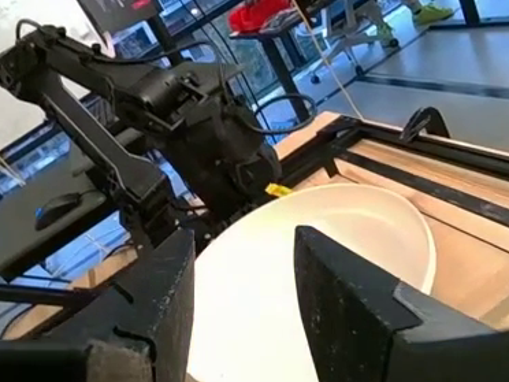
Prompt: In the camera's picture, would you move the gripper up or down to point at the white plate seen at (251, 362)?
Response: Camera frame says down.

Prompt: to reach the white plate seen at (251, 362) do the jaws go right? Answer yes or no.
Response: yes

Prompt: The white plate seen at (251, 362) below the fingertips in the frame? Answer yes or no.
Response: Yes.

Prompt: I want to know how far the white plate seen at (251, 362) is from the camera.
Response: Roughly 0.266 m.

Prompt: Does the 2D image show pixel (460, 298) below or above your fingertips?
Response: In the 2D image, pixel (460, 298) is below the fingertips.

